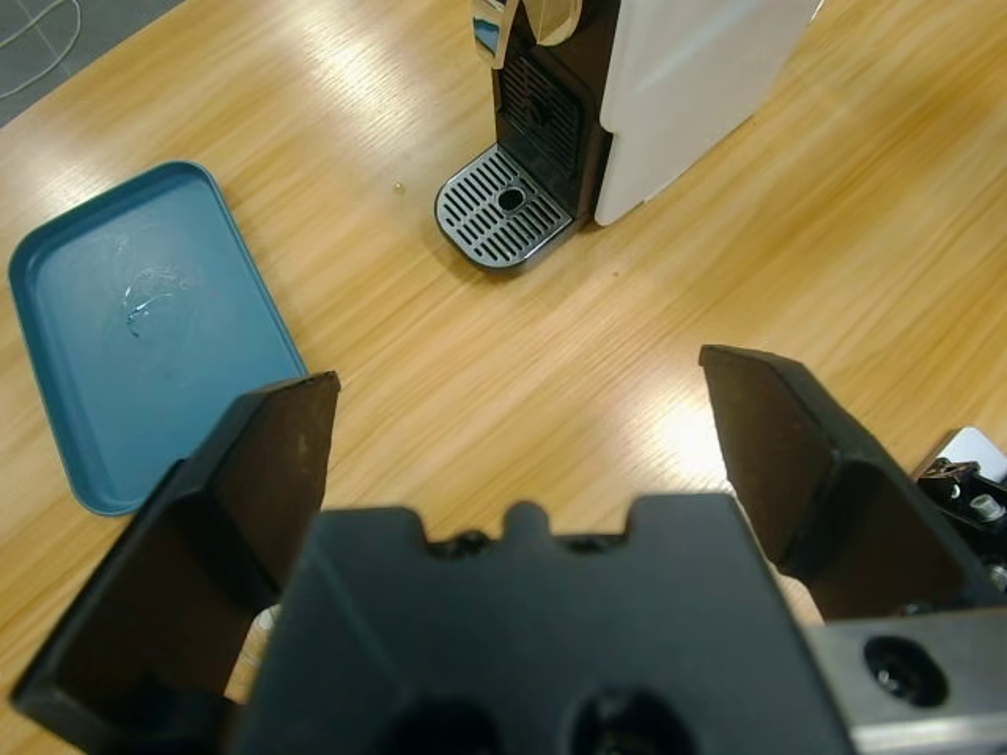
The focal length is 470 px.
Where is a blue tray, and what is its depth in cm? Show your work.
Pixel: (151, 323)
Endpoints: (40, 389), (262, 281)
Span in the image = √((262 − 40)² + (389 − 281)²) = 247 px
Real span ≈ 17.1 cm
Distance from the camera = focal length × real span ÷ span in the image = 470 × 17.1 ÷ 247 = 32.5 cm
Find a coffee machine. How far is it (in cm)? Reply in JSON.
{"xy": [617, 93], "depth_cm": 22.3}
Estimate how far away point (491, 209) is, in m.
0.33
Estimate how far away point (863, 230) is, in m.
0.35
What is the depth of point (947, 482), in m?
0.28
